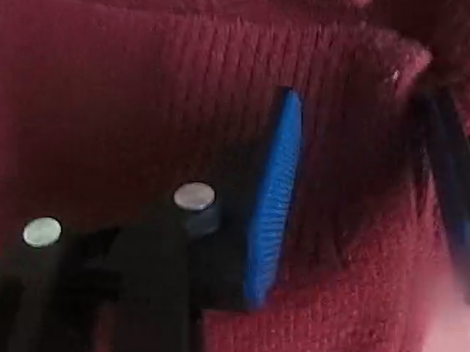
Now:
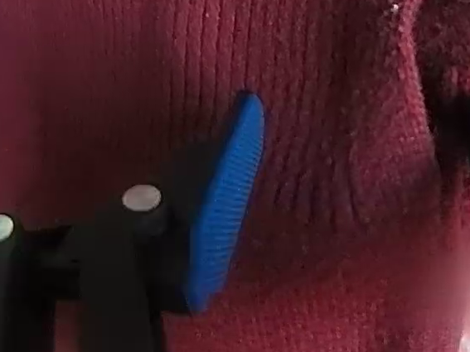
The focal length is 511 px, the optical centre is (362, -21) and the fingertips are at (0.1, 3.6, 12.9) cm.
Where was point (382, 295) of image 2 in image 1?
[352, 324]
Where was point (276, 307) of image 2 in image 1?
[254, 327]
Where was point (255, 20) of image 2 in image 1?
[259, 66]
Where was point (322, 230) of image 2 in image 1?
[305, 263]
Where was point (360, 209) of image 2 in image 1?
[344, 247]
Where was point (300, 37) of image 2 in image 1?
[301, 89]
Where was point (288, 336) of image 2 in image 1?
out of view
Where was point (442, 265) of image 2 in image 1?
[409, 303]
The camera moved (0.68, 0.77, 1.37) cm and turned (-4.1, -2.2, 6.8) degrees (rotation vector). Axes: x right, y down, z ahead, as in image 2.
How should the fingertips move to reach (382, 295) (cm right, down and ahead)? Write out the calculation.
Match in image 1: (352, 324)
Lens distortion: too large to triangulate
Estimated depth ≈ 11.0 cm
Right of the camera ≈ 0.5 cm
Down from the camera ≈ 7.9 cm
From the fingertips = (right, down, depth) − fingertips = (0.5, 7.9, 11.0) − (0.1, 3.6, 12.9) = (0.4, 4.3, -1.9) cm
Between the fingers? no
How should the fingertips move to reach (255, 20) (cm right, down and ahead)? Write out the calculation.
Match in image 1: (259, 66)
Lens distortion: small
Corrected for the turn = (259, 66) rotated by (4.1, 2.2, -6.8) degrees = (289, 39)
Shift in x = 289 − 255 = 34 px
Pixels from centre = 289 − 362 = -73 px
Depth = (focal length × move right − pixels from centre × move ahead) / shift = (511 × 0.68 − (-73) × 1.37) / 34 = (347.48 − (-100.01)) / 34 = 447.49 / 34 = 13.2 cm
Right of the camera = (x − centre x) × depth / focal length = (255 − 362) × 13.2 / 511 = -2.8 cm
Down from the camera = (y − centre y) × depth / focal length = (20 − (-21)) × 13.2 / 511 = 1.1 cm
From the fingertips = (right, down, depth) − fingertips = (-2.8, 1.1, 13.2) − (0.1, 3.6, 12.9) = (-2.9, -2.5, 0.3) cm
Between the fingers? no
